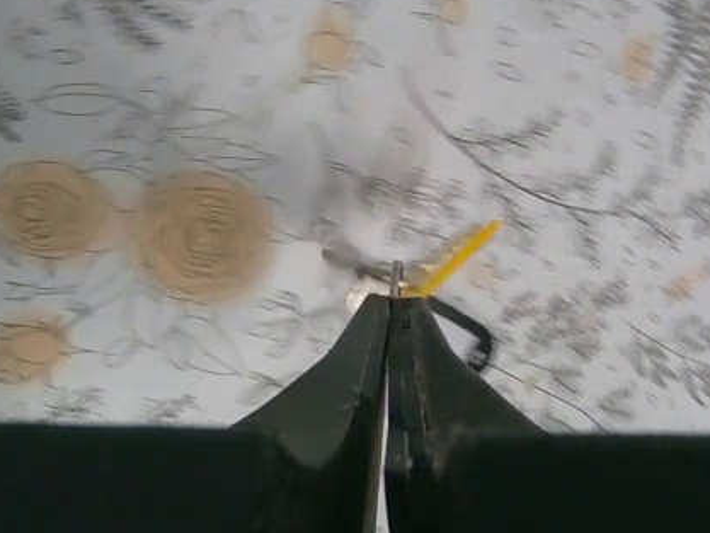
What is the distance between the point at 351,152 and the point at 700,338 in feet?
0.59

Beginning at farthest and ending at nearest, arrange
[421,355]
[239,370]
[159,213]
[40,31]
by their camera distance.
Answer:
1. [239,370]
2. [159,213]
3. [40,31]
4. [421,355]

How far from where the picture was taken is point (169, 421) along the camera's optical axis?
20.4cm

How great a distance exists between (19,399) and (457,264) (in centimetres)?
13.6

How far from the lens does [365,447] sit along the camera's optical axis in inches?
2.83

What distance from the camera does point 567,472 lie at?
3.2 centimetres

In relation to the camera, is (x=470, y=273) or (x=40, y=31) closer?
(x=40, y=31)

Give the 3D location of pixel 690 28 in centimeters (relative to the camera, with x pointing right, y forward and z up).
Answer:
(12.5, 23.2, 8.9)

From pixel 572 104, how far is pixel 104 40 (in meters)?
0.15

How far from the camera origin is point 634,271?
0.830ft

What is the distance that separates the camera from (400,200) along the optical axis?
0.692ft

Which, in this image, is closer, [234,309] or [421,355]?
[421,355]

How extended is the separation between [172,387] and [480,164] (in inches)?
4.69

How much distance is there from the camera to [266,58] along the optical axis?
18.5 cm

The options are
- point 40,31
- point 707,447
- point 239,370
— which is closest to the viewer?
point 707,447

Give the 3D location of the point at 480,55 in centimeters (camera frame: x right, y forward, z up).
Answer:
(4.0, 20.7, 6.8)

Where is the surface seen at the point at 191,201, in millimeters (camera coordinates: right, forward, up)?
(-46, 189, 18)

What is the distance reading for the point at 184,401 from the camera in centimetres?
20.4

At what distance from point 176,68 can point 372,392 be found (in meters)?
0.12

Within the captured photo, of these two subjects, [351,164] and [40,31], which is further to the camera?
[351,164]

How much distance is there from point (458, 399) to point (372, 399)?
0.45 inches

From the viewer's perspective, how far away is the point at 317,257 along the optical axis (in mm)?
206

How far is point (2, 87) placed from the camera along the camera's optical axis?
166 mm
